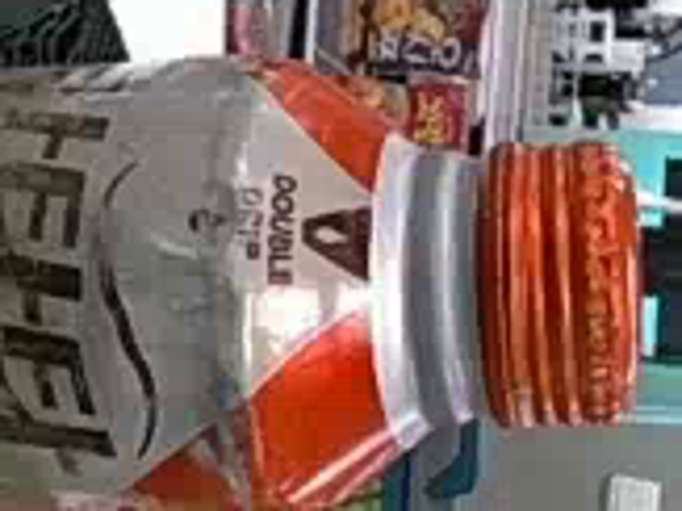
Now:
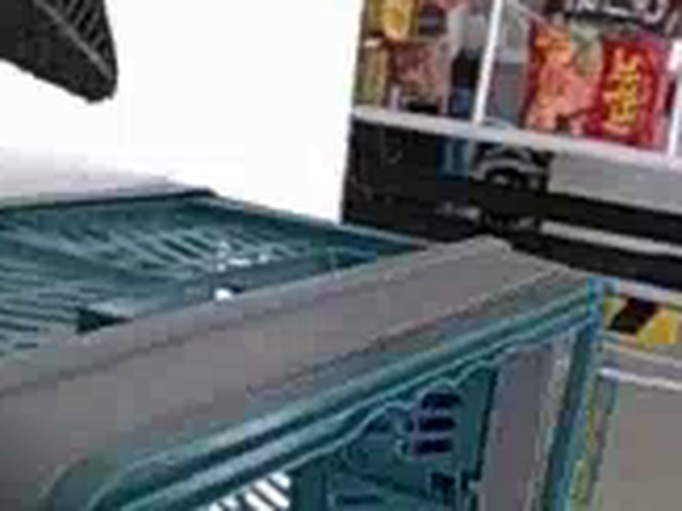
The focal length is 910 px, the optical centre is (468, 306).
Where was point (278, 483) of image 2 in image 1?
hidden
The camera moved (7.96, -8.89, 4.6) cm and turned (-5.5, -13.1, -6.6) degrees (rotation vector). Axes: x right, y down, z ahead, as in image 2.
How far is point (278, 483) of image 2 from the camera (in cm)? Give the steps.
Same point in image 1: hidden, so can't triangulate
Depth ≈ 53.4 cm
